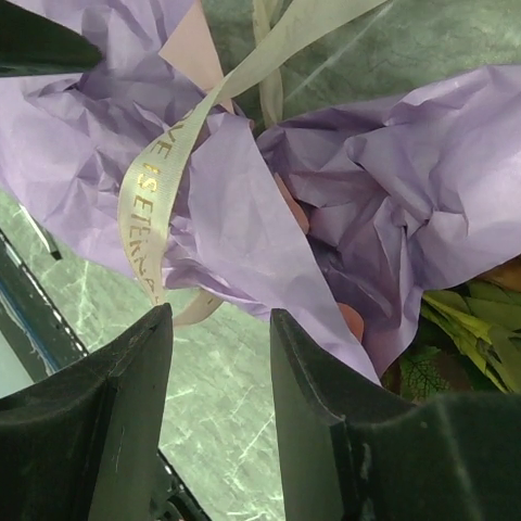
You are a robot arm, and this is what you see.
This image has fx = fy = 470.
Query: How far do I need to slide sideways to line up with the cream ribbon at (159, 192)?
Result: 2.7 cm to the left
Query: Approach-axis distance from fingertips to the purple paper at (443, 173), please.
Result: 5.1 cm
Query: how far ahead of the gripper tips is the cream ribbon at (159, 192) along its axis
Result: 6.8 cm
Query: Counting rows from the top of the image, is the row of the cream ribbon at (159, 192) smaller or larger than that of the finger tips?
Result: smaller
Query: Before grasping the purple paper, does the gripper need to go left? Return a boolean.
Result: false
